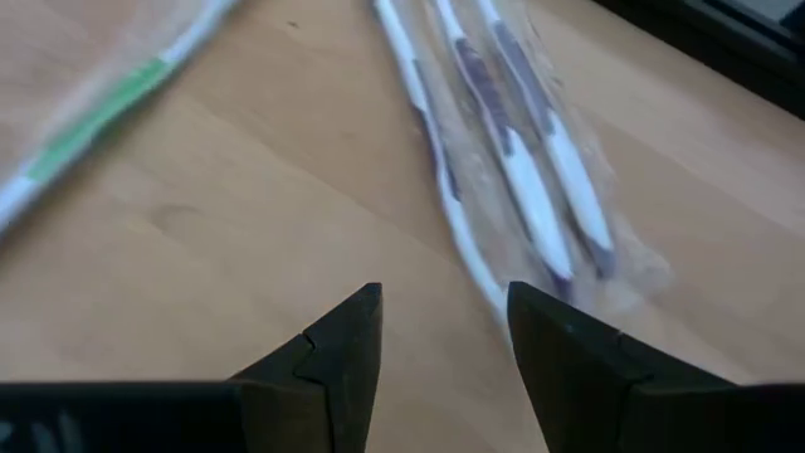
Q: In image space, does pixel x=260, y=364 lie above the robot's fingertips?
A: no
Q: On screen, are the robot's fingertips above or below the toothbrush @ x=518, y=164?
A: below
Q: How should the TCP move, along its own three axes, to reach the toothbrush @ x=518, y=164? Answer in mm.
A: 33 millimetres right, then 24 millimetres up, then 59 millimetres forward
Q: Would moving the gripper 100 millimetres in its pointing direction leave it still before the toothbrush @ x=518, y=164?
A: no
